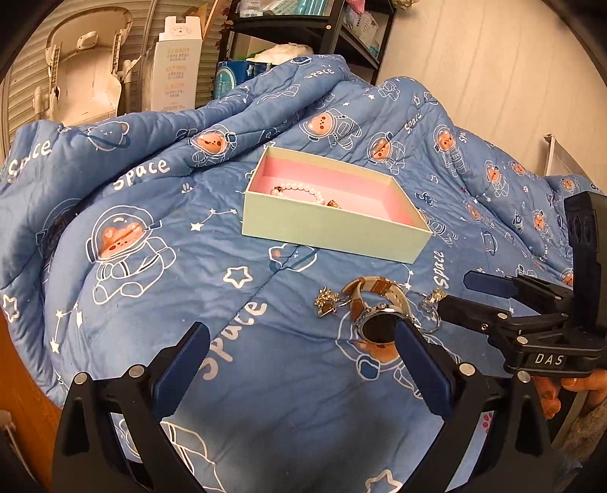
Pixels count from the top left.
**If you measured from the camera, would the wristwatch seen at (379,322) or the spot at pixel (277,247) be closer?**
the wristwatch seen at (379,322)

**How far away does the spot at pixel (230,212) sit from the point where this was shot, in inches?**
~9.5 inches

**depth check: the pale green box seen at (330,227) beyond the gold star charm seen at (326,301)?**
yes

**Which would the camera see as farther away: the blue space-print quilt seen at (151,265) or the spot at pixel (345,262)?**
the spot at pixel (345,262)

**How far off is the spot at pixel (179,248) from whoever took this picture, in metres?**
~0.179 metres

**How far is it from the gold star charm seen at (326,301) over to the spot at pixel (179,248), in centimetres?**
~13.0 centimetres

